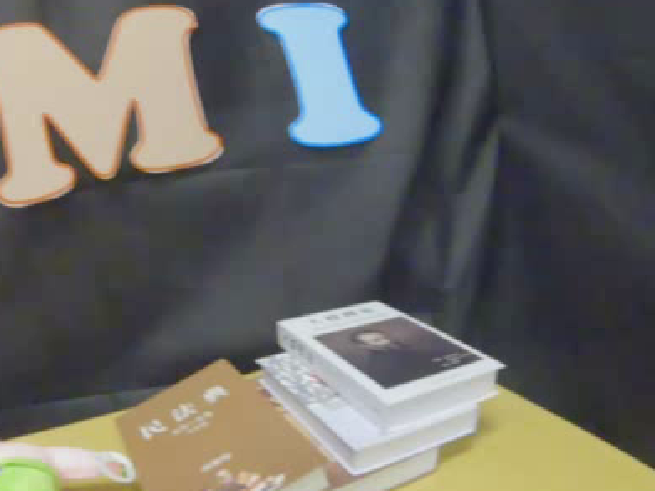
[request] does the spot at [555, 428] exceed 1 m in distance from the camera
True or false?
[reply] false
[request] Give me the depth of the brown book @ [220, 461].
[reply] around 0.514 m
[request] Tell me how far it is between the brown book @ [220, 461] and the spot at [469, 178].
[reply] around 0.906 m
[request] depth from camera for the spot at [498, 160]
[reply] around 1.219 m
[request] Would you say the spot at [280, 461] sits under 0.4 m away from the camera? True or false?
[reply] false
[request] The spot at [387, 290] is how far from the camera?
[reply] around 1.104 m
